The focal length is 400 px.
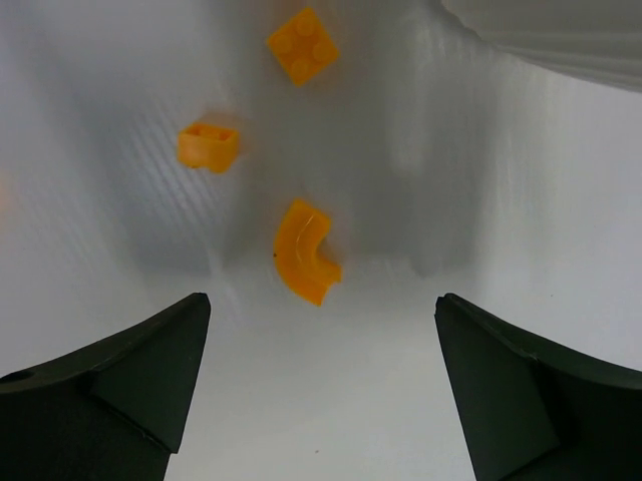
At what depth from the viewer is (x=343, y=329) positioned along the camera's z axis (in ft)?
0.57

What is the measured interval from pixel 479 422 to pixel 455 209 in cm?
7.4

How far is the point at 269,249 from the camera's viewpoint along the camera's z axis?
156 mm

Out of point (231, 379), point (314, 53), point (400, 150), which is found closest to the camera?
point (314, 53)

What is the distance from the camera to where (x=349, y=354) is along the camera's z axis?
7.13 inches

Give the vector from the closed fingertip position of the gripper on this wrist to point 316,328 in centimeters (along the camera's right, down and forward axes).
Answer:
(-0.2, 1.5, 2.5)

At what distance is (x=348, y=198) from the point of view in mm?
145

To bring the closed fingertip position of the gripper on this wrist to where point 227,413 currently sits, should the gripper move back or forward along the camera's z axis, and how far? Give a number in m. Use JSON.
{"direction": "forward", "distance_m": 0.052}

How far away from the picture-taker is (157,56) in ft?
0.40

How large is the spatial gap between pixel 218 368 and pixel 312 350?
0.05m

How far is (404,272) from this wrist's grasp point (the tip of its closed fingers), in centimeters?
3.7

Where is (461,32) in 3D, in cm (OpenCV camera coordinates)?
(4.1, -6.5, 11.9)

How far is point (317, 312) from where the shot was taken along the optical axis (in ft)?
0.56

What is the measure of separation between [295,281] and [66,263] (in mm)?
94

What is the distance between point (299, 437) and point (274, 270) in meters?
0.10

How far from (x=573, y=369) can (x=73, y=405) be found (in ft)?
0.31

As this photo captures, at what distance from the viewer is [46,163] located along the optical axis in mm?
140

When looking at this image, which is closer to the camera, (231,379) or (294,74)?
(294,74)

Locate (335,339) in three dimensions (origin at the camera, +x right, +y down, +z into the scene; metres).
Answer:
(0.003, 0.042, 0.177)

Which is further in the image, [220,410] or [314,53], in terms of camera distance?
[220,410]

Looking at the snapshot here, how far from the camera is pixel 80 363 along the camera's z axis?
0.08 m

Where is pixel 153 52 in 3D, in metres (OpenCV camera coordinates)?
(-0.055, -0.061, 0.123)

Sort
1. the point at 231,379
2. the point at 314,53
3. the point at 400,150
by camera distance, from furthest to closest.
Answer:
the point at 231,379 > the point at 400,150 > the point at 314,53

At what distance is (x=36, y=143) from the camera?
0.448 ft

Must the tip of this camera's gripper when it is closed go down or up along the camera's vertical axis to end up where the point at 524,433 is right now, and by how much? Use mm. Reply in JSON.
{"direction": "down", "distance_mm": 19}

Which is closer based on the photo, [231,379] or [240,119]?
[240,119]

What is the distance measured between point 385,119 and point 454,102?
0.91 inches
